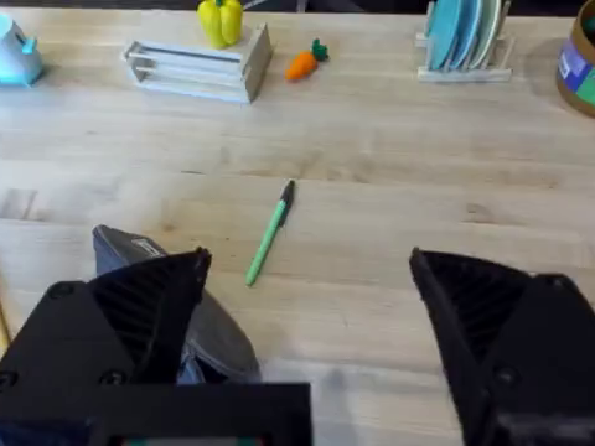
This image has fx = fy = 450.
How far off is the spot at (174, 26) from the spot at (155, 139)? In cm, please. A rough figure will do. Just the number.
17

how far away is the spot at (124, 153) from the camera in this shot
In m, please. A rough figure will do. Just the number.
0.64

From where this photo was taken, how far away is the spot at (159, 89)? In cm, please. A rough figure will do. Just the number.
69

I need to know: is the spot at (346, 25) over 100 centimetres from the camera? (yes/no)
no

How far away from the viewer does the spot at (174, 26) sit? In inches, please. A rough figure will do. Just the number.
26

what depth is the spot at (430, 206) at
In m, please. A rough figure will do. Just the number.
0.56

